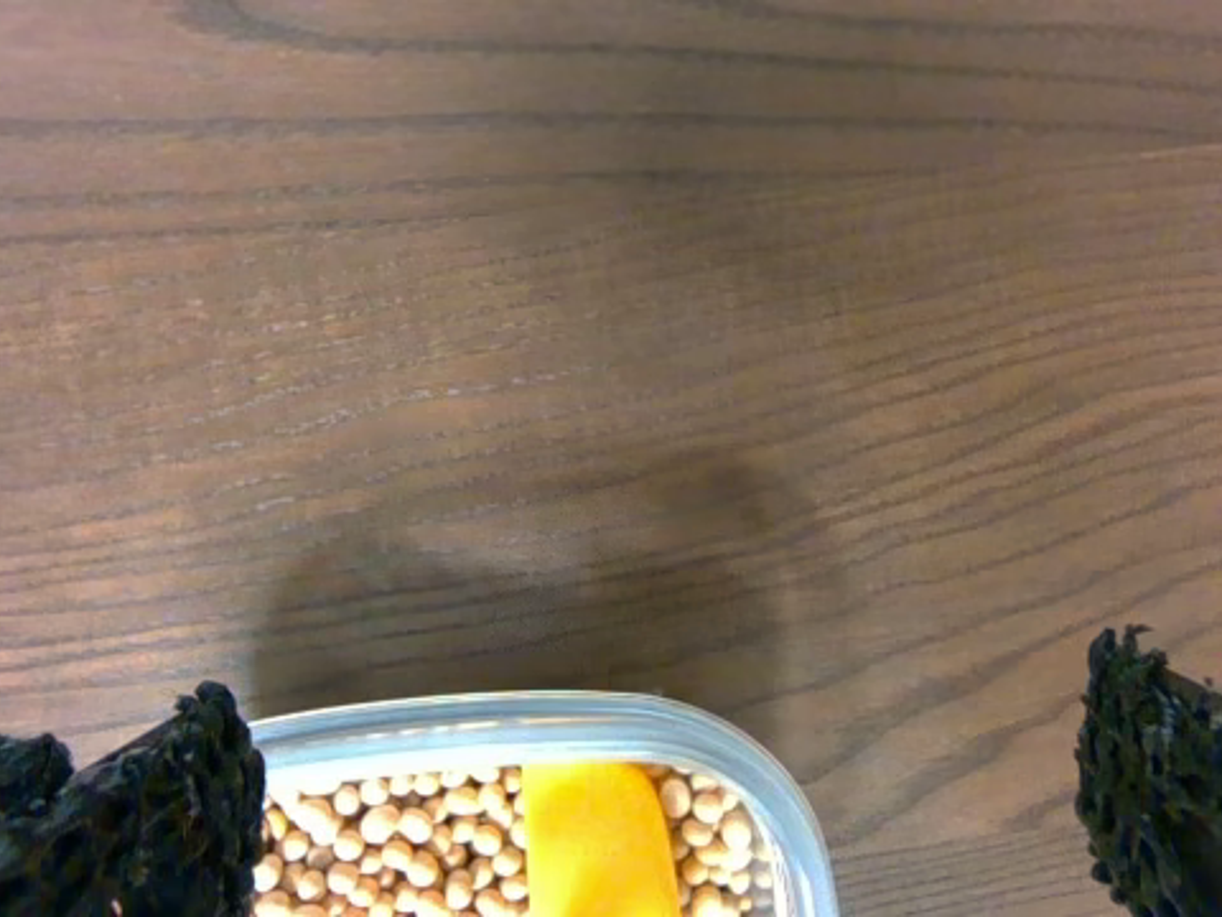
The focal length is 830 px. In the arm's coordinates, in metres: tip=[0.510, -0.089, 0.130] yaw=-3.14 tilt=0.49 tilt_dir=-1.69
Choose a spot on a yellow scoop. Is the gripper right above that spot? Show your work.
Yellow scoop: pixel (596, 831)
Going straight down, the gripper lands at: (612, 606)
Offset right in the image ≈ -0.004 m
Offset up in the image ≈ -0.037 m
Image right, in the arm's axes = (cos(yaw), sin(yaw)) = (cos(-3.14), sin(-3.14)) = (-1.000, -0.002)
Image up, in the arm's axes = (-sin(yaw), cos(yaw)) = (0.002, -1.000)
Move = offset right × image right + offset up × image up = -0.004 × (-1.000, -0.002) + (-0.037) × (0.002, -1.000) = (0.004, 0.037) m
Target = tip + move = (0.510, -0.089) + (0.004, 0.037) = (0.514, -0.052) m
Distance to move = √(0.004² + 0.037²) = 0.037 m
Lined up (within 0.02 m)? 0.037 ≥ 0.02, so no
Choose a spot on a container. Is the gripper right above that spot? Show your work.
Container: pixel (518, 727)
Going straight down, the gripper lands at: (612, 606)
Offset right in the image ≈ -0.020 m
Offset up in the image ≈ -0.015 m
Image right, in the arm's axes = (cos(yaw), sin(yaw)) = (cos(-3.14), sin(-3.14)) = (-1.000, -0.002)
Image up, in the arm's axes = (-sin(yaw), cos(yaw)) = (0.002, -1.000)
Move = offset right × image right + offset up × image up = -0.020 × (-1.000, -0.002) + (-0.015) × (0.002, -1.000) = (0.020, 0.015) m
Target = tip + move = (0.510, -0.089) + (0.020, 0.015) = (0.530, -0.074) m
Distance to move = √(0.020² + 0.015²) = 0.025 m
Lined up (within 0.02 m)? 0.025 ≥ 0.02, so no
